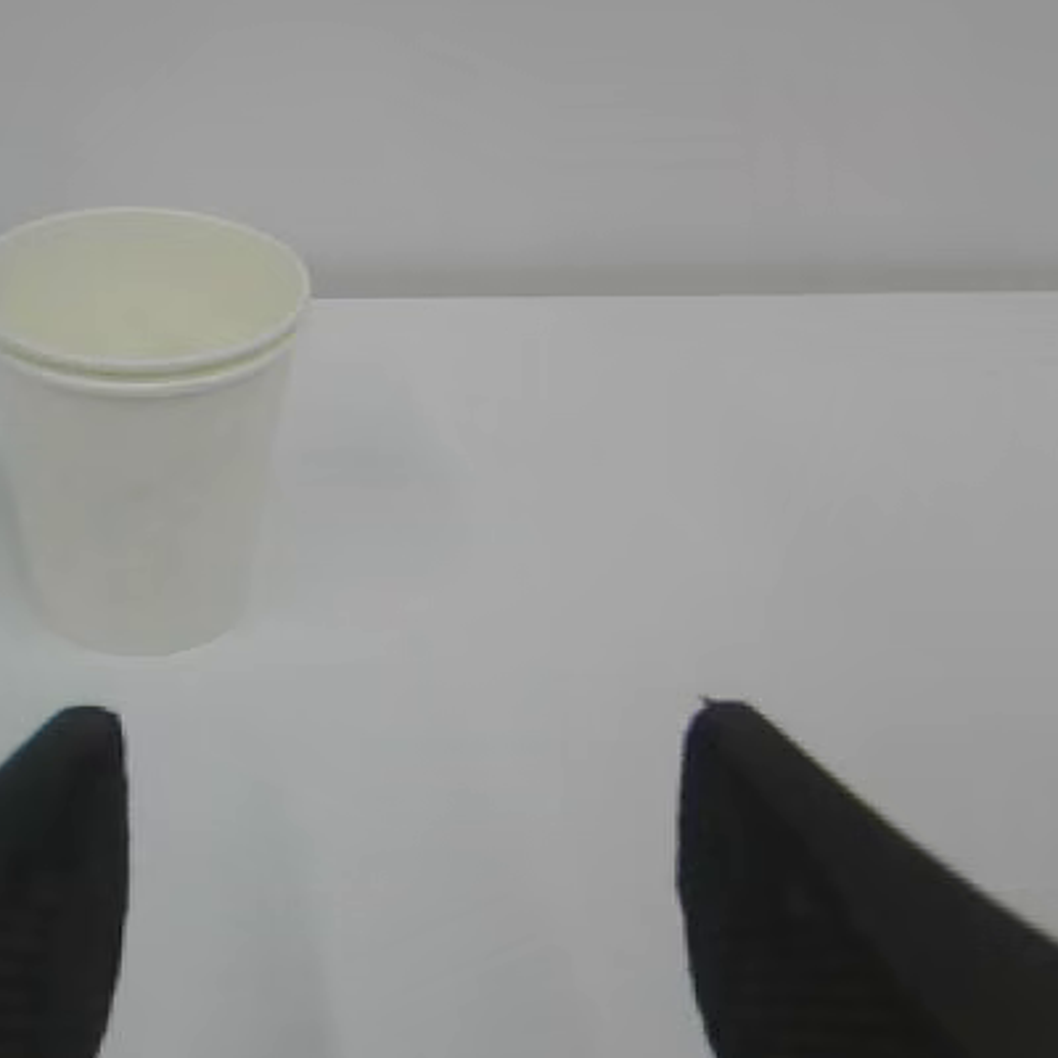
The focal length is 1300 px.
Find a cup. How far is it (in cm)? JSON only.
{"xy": [138, 424], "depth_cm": 26.2}
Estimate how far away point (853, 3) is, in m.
0.450
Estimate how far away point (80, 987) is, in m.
0.100
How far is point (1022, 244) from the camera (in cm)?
52.7
